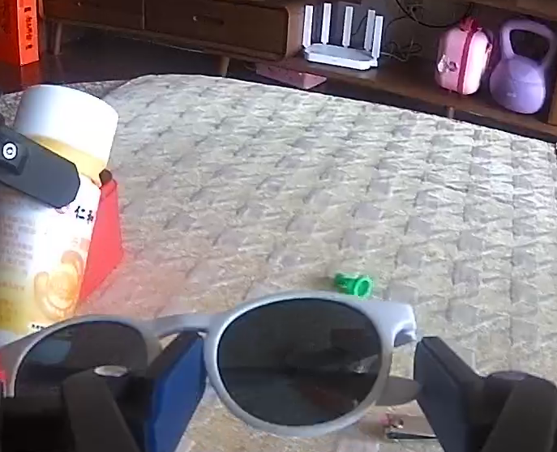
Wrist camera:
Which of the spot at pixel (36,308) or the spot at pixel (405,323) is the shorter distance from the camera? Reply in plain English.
The spot at pixel (405,323) is closest.
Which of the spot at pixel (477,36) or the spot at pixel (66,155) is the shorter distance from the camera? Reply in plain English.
The spot at pixel (66,155) is closest.
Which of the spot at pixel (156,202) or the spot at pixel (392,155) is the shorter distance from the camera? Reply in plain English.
The spot at pixel (156,202) is closest.
